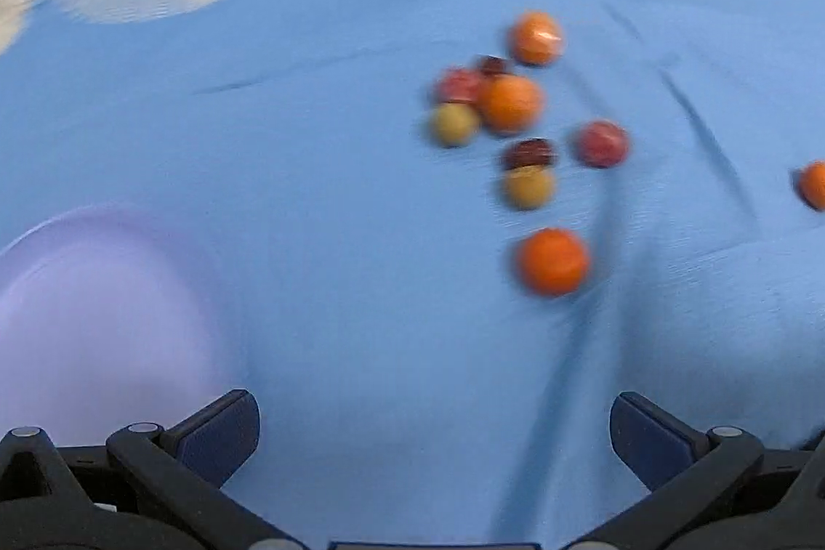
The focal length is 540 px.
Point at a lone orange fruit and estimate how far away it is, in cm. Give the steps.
Location: (552, 259)
Opposite edges: (518, 276), (587, 248)
Apparent span = √((587 − 518)² + (276 − 248)²) = 74 px
Actual span ≈ 4.0 cm
Depth = focal length × actual span / apparent span = 540 × 4.0 / 74 = 29.2 cm
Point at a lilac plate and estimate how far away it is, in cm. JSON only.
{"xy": [84, 331], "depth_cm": 25.4}
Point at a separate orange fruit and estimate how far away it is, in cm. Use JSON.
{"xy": [820, 184], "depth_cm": 32.4}
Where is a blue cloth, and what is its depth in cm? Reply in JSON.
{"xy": [308, 186], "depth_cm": 31.6}
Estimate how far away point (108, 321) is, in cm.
25.8
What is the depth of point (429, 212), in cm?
31.3
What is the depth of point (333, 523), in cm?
23.0
